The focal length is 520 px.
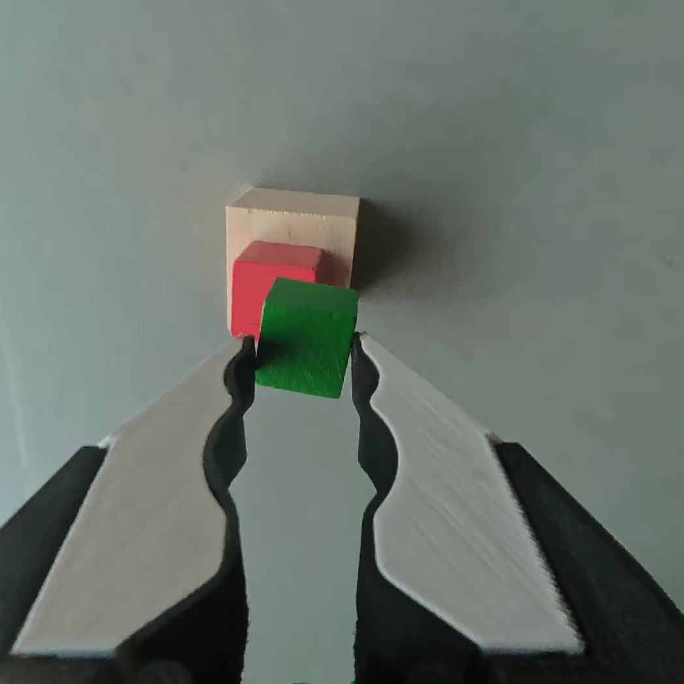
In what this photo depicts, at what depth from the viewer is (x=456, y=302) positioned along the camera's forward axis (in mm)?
268

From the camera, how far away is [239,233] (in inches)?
8.19

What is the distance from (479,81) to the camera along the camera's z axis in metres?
0.231

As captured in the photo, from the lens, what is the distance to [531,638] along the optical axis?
6.2 centimetres

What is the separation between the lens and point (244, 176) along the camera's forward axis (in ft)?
0.815

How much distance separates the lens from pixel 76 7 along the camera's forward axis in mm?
225

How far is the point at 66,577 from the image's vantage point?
0.066 m

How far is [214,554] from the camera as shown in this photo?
0.070m
